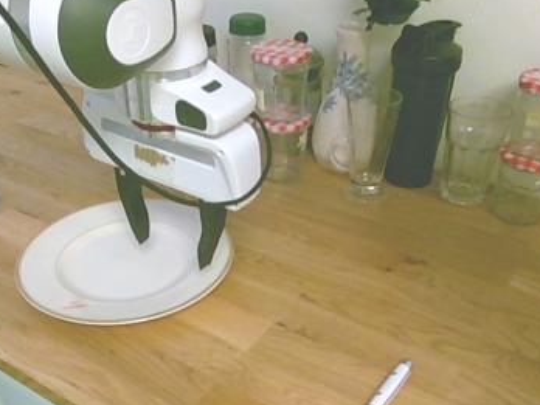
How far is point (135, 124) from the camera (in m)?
0.57
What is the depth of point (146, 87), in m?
0.52
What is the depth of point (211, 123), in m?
0.51
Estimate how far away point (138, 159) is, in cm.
60.8
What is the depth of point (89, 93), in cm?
59.8
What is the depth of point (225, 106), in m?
0.52
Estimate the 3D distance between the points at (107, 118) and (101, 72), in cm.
17.7
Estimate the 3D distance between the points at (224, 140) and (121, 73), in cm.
11.3
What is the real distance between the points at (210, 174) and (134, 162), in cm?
9.6
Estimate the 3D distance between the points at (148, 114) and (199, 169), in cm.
6.8
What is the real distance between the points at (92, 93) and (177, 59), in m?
0.12
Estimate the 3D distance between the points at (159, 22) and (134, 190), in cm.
22.8
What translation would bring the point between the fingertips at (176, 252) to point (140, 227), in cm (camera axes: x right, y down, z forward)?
-3.9, -2.7, -0.5
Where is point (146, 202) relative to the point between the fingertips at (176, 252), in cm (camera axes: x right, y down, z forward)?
-3.1, -5.4, -1.1
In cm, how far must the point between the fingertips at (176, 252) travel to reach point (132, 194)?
7.9
